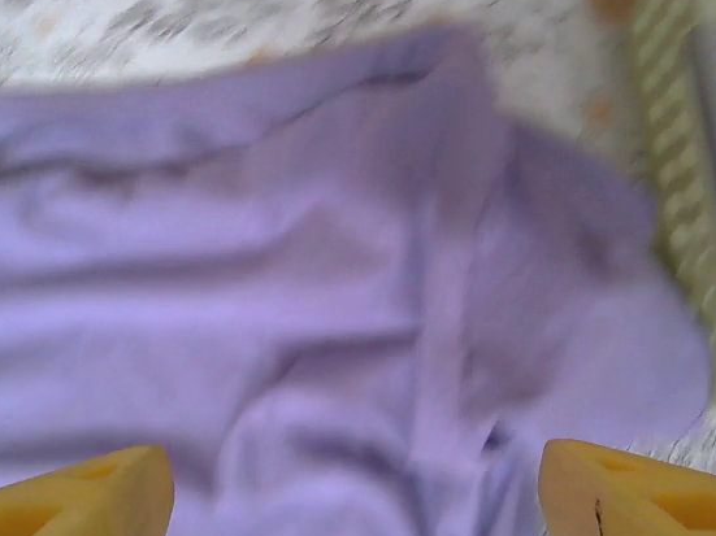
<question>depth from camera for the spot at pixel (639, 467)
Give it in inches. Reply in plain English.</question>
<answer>From the lens, the spot at pixel (639, 467) is about 3.0 inches away.</answer>
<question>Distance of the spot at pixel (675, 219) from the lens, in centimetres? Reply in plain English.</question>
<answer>The range from the camera to the spot at pixel (675, 219) is 21.7 centimetres.</answer>
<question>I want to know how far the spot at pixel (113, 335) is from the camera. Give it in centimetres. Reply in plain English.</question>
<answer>Seen from the camera, the spot at pixel (113, 335) lies at a depth of 25.1 centimetres.</answer>
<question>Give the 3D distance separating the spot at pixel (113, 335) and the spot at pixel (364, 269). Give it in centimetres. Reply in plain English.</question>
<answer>From the spot at pixel (113, 335) to the spot at pixel (364, 269) it is 13.0 centimetres.</answer>
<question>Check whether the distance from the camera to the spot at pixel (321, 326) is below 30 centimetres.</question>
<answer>Yes</answer>
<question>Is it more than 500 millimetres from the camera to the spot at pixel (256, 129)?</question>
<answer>No</answer>
